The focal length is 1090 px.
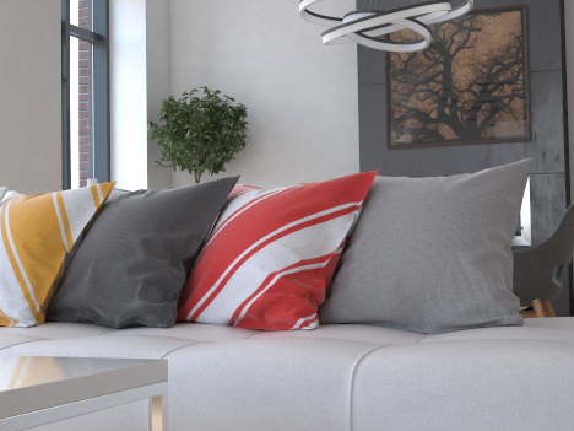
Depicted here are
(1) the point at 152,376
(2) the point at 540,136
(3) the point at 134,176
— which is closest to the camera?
(1) the point at 152,376

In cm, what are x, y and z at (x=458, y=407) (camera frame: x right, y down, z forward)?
(30, 33, 193)

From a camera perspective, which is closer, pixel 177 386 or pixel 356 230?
pixel 177 386

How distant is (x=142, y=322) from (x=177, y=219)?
0.99 feet

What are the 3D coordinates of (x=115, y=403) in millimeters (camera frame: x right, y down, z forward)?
(-247, 270, 1559)

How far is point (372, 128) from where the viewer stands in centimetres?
830

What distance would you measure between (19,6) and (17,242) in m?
4.51

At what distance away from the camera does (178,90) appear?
9228 millimetres

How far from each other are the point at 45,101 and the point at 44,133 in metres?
0.22

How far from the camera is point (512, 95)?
793 centimetres

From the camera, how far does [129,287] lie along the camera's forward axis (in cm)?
282

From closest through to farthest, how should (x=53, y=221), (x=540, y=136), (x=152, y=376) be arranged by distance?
(x=152, y=376)
(x=53, y=221)
(x=540, y=136)

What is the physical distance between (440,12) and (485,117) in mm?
1683

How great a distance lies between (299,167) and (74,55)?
6.67 ft

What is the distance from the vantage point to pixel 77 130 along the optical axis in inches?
342

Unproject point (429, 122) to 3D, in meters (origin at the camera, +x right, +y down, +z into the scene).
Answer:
(1.05, -0.69, 8.13)

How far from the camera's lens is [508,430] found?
6.22ft

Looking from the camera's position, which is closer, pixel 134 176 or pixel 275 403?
pixel 275 403

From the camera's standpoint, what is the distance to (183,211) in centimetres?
293

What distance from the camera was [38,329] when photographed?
9.23 ft

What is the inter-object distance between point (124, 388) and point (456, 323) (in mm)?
1208

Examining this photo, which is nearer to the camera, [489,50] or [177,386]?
[177,386]

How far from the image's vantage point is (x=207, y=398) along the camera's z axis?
2.10m
